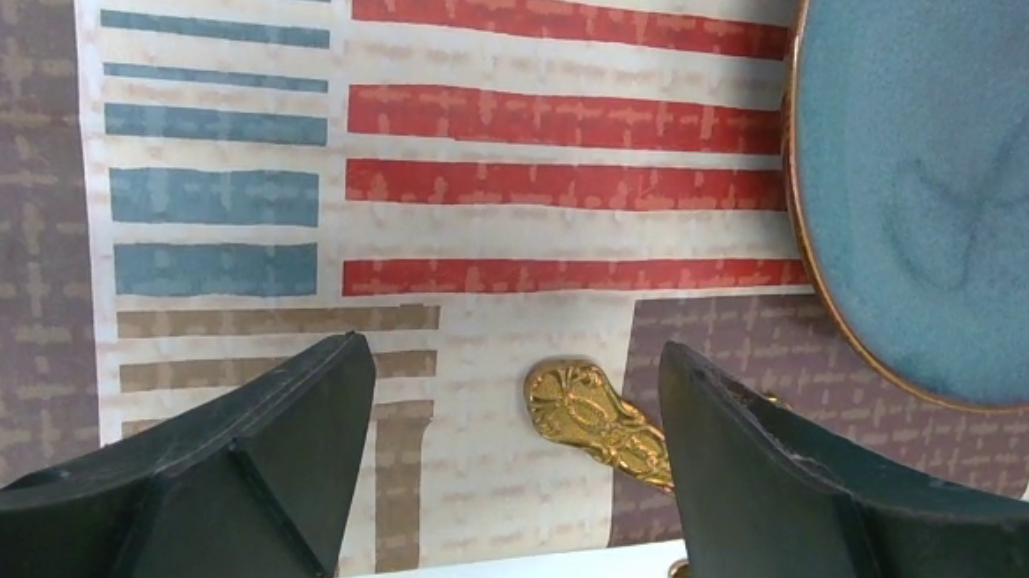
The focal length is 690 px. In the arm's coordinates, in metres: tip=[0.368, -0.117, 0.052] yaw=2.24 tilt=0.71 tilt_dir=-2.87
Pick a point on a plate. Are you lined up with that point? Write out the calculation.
Plate: pixel (962, 145)
Going straight down, the gripper lands at: (468, 299)
Offset right in the image ≈ 0.156 m
Offset up in the image ≈ 0.040 m
Image right, in the arm's axes = (cos(yaw), sin(yaw)) = (cos(2.24), sin(2.24)) = (-0.620, 0.784)
Image up, in the arm's axes = (-sin(yaw), cos(yaw)) = (-0.784, -0.620)
Move = offset right × image right + offset up × image up = 0.156 × (-0.620, 0.784) + 0.040 × (-0.784, -0.620) = (-0.128, 0.098) m
Goal = tip + move = (0.368, -0.117) + (-0.128, 0.098) = (0.240, -0.019) m
Length of the move = √((-0.128)² + 0.098²) = 0.161 m
Lined up (within 0.02 m)? 0.161 ≥ 0.02, so no
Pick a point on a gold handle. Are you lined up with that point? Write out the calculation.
Gold handle: pixel (596, 416)
Going straight down, the gripper lands at: (468, 299)
Offset right in the image ≈ 0.037 m
Offset up in the image ≈ -0.038 m
Image right, in the arm's axes = (cos(yaw), sin(yaw)) = (cos(2.24), sin(2.24)) = (-0.620, 0.784)
Image up, in the arm's axes = (-sin(yaw), cos(yaw)) = (-0.784, -0.620)
Move = offset right × image right + offset up × image up = 0.037 × (-0.620, 0.784) + (-0.038) × (-0.784, -0.620) = (0.007, 0.053) m
Goal = tip + move = (0.368, -0.117) + (0.007, 0.053) = (0.375, -0.064) m
Length of the move = √(0.007² + 0.053²) = 0.053 m
Lined up (within 0.02 m)? 0.053 ≥ 0.02, so no
